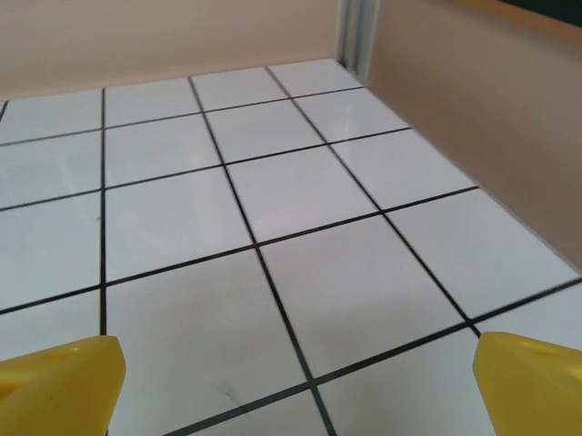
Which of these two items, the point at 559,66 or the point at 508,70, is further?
the point at 508,70

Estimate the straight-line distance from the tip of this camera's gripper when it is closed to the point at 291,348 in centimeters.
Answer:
10.9

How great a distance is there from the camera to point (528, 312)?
0.214m

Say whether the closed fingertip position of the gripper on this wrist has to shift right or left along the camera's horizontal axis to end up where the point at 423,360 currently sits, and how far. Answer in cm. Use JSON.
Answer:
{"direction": "right", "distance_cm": 6.9}

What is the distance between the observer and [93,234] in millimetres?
254

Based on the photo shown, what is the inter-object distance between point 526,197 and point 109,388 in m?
0.352

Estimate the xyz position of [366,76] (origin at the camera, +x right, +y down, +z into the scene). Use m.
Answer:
(0.112, -0.216, 0.533)

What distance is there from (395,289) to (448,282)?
0.120ft

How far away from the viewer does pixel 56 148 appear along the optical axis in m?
0.330

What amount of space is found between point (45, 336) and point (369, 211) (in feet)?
0.737

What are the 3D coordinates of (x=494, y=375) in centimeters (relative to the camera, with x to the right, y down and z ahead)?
(4.9, 3.7, 8.5)

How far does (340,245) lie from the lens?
0.822 feet

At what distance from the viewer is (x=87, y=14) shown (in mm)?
400

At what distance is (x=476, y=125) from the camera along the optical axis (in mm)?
358

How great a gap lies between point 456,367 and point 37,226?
0.290 metres

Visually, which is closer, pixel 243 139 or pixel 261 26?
pixel 243 139

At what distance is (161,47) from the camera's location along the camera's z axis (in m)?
0.448

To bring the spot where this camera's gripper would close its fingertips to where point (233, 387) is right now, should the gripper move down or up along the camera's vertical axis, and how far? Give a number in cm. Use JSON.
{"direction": "down", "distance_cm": 5.0}

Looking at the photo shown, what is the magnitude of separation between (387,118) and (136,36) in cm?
31.6

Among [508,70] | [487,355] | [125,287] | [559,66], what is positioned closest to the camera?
[487,355]

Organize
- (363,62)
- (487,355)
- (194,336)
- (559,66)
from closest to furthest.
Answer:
1. (487,355)
2. (194,336)
3. (559,66)
4. (363,62)

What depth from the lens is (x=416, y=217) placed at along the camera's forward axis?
10.71 inches

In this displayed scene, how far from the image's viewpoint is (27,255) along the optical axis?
23.9cm

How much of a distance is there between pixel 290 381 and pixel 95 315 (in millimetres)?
120

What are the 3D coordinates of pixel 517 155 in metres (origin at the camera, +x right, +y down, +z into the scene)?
(0.205, -0.060, 0.321)

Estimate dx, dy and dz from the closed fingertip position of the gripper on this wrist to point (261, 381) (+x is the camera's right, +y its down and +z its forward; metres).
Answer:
(-0.017, 0.048, 0.090)
